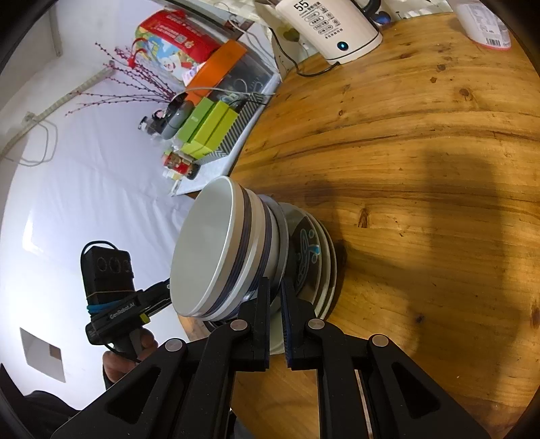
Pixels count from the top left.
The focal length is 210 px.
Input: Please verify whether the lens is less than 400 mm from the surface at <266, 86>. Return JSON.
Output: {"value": false}
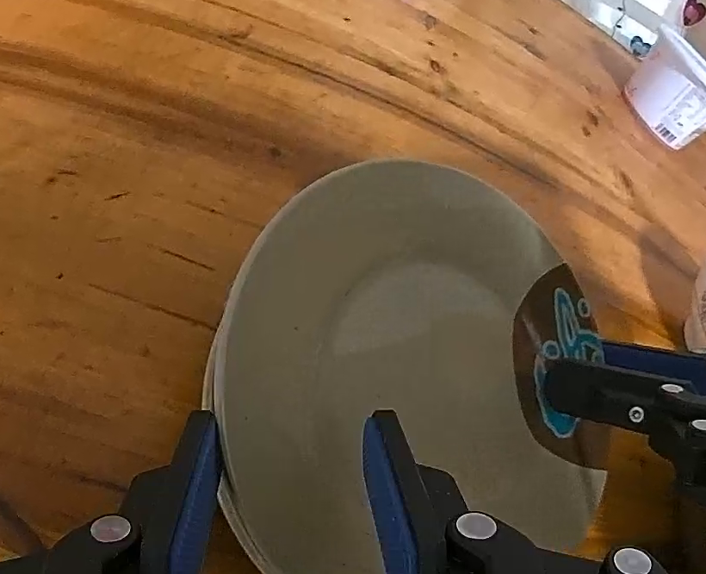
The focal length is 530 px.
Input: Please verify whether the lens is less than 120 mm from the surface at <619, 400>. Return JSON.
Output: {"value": false}
